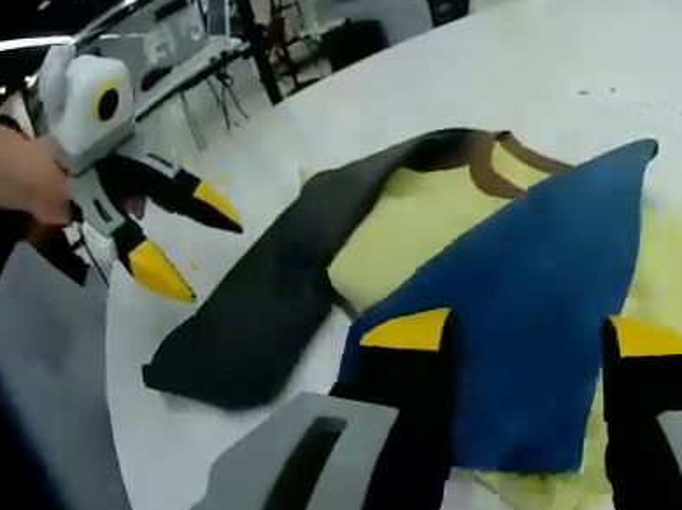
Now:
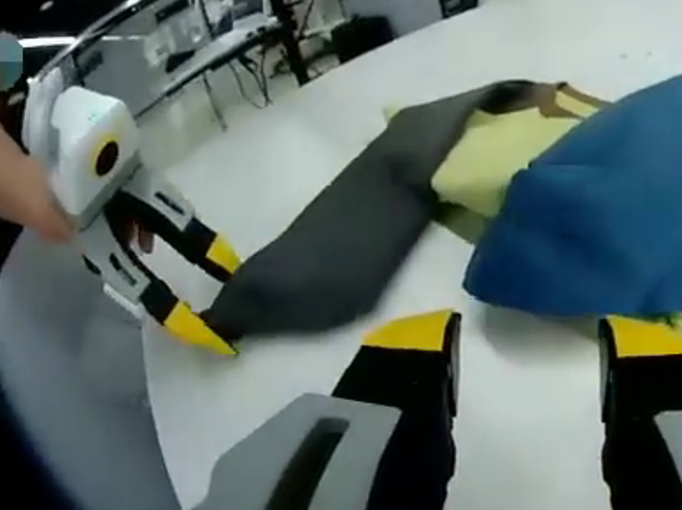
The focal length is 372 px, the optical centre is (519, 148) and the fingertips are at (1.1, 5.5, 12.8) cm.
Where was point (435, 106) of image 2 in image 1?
[353, 168]
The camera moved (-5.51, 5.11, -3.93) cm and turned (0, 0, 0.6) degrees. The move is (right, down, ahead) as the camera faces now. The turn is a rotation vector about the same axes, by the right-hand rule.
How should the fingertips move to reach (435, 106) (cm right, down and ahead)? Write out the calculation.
In image 1: (353, 168)
Lens distortion: too large to triangulate
Depth ≈ 29.8 cm
Right of the camera ≈ -6.9 cm
Down from the camera ≈ -3.4 cm
From the fingertips = (right, down, depth) - fingertips = (-6.9, -3.4, 29.8) - (1.1, 5.5, 12.8) = (-8.0, -8.9, 17.0) cm
Is that point where the fingertips would close? no
